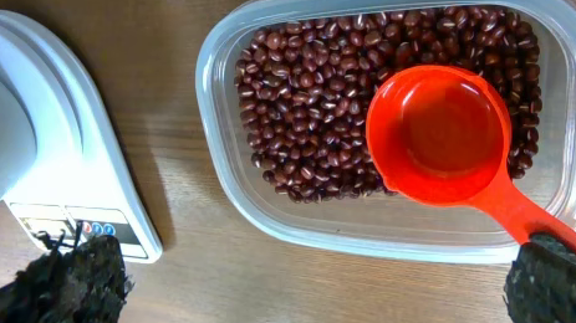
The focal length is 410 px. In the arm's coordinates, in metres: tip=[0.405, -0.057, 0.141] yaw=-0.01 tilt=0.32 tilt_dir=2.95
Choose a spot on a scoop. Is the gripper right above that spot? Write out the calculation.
Scoop: at (438, 126)
Spot straight below the gripper: (391, 116)
Error right in the image: about 0.020 m
Error up in the image: about -0.004 m
Image right, in the arm's axes = (cos(yaw), sin(yaw)) = (cos(-0.01), sin(-0.01)) = (1.000, -0.010)
Image up, in the arm's axes = (-sin(yaw), cos(yaw)) = (0.010, 1.000)
Move = error right * image right + error up * image up = 0.020 * (1.000, -0.010) + (-0.004) * (0.010, 1.000) = (0.020, -0.004) m
New position = tip + move = (0.405, -0.057) + (0.020, -0.004) = (0.425, -0.061) m
Distance to move = sqrt(0.020^2 + (-0.004)^2) = 0.02040 m
Lined up (within 0.02 m)? 0.02040 >= 0.02, so no
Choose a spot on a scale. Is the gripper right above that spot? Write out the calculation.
Scale: at (75, 189)
Spot straight below the gripper: (391, 116)
Error right in the image: about -0.257 m
Error up in the image: about -0.112 m
Image right, in the arm's axes = (cos(yaw), sin(yaw)) = (cos(-0.01), sin(-0.01)) = (1.000, -0.010)
Image up, in the arm's axes = (-sin(yaw), cos(yaw)) = (0.010, 1.000)
Move = error right * image right + error up * image up = -0.257 * (1.000, -0.010) + (-0.112) * (0.010, 1.000) = (-0.258, -0.109) m
New position = tip + move = (0.405, -0.057) + (-0.258, -0.109) = (0.147, -0.166) m
Distance to move = sqrt((-0.258)^2 + (-0.109)^2) = 0.280 m
Lined up (within 0.02 m)? 0.280 >= 0.02, so no
